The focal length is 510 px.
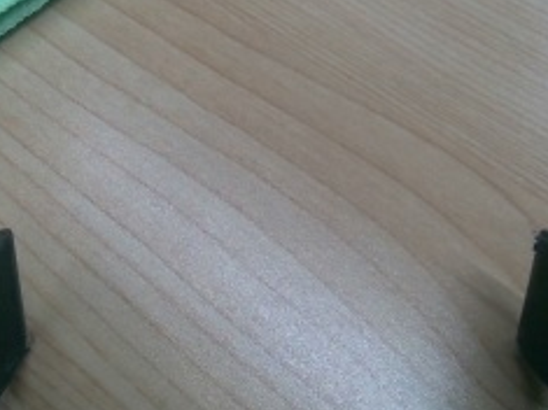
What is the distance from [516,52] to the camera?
0.135 m

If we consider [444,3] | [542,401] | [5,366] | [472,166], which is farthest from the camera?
[444,3]

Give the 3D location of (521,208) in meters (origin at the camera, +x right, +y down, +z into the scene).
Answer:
(0.053, 0.001, 0.114)

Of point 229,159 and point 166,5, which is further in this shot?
point 166,5

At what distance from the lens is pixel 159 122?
0.383ft

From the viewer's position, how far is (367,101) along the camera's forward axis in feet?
0.408

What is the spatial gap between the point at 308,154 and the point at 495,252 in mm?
44

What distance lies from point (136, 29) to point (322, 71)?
49 millimetres

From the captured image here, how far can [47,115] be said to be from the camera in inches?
4.53

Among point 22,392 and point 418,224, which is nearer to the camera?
point 22,392

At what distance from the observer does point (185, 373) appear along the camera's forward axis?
0.091m

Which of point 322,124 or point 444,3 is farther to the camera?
point 444,3

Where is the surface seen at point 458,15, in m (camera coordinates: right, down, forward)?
(0.048, -0.050, 0.140)

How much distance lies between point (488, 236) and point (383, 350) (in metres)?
0.034

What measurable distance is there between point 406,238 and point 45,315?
0.244ft

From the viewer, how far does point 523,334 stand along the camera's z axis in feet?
0.314

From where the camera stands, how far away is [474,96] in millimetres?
128

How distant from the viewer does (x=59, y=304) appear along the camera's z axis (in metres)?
0.095

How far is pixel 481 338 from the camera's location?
100mm

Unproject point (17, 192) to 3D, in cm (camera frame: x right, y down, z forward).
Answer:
(-5.6, -0.3, 10.5)

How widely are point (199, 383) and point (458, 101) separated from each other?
0.089m

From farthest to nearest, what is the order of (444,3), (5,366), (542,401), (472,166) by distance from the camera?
(444,3)
(472,166)
(542,401)
(5,366)

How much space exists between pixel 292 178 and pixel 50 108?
5.9cm
